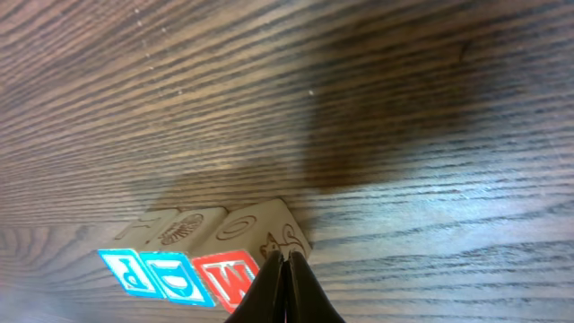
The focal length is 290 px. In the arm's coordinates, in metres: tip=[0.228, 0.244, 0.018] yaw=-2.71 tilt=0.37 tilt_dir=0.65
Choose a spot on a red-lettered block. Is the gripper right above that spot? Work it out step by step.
Red-lettered block: at (228, 269)
Going straight down, the gripper lands at: (308, 215)
Gap right in the image ≈ -0.021 m
Gap up in the image ≈ -0.008 m
Image right, in the arm's axes = (cos(yaw), sin(yaw)) = (cos(-2.71), sin(-2.71)) = (-0.908, -0.418)
Image up, in the arm's axes = (-sin(yaw), cos(yaw)) = (0.418, -0.908)
Move = gap right * image right + gap up * image up = -0.021 * (-0.908, -0.418) + (-0.008) * (0.418, -0.908) = (0.016, 0.016) m
Target = tip + move = (0.228, 0.244) + (0.016, 0.016) = (0.244, 0.260) m
Distance to move = sqrt(0.016^2 + 0.016^2) = 0.023 m
Lined up (within 0.02 m)? 0.023 >= 0.02, so no
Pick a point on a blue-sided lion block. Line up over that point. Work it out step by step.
Blue-sided lion block: at (168, 265)
Going straight down, the gripper lands at: (308, 215)
Gap right in the image ≈ -0.050 m
Gap up in the image ≈ -0.017 m
Image right, in the arm's axes = (cos(yaw), sin(yaw)) = (cos(-2.71), sin(-2.71)) = (-0.908, -0.418)
Image up, in the arm's axes = (-sin(yaw), cos(yaw)) = (0.418, -0.908)
Move = gap right * image right + gap up * image up = -0.050 * (-0.908, -0.418) + (-0.017) * (0.418, -0.908) = (0.038, 0.036) m
Target = tip + move = (0.228, 0.244) + (0.038, 0.036) = (0.266, 0.280) m
Distance to move = sqrt(0.038^2 + 0.036^2) = 0.052 m
Lined up to begin with (within 0.02 m)? 0.052 >= 0.02, so no
